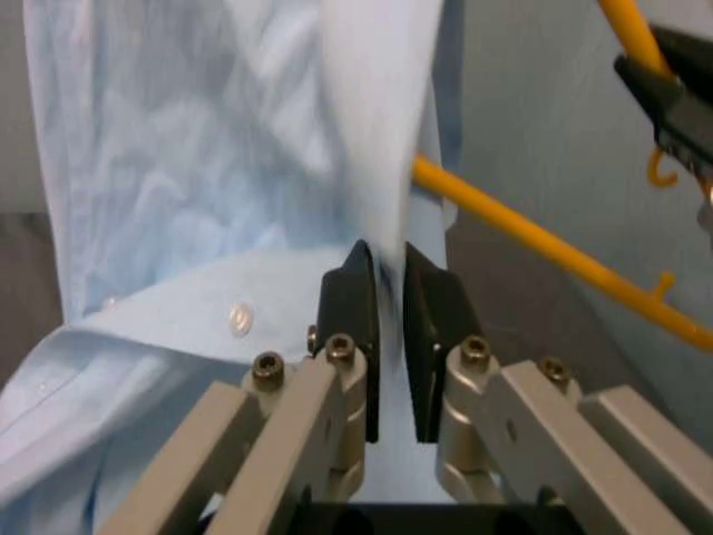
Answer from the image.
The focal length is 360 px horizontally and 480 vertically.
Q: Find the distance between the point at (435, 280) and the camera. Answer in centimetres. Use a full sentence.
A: Relative to the camera, the point at (435, 280) sits at a depth of 11.7 cm.
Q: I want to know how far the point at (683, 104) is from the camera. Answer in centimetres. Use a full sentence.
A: Seen from the camera, the point at (683, 104) lies at a depth of 16.8 cm.
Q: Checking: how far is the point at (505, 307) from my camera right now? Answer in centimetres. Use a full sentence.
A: In camera coordinates, the point at (505, 307) has a depth of 52.7 cm.
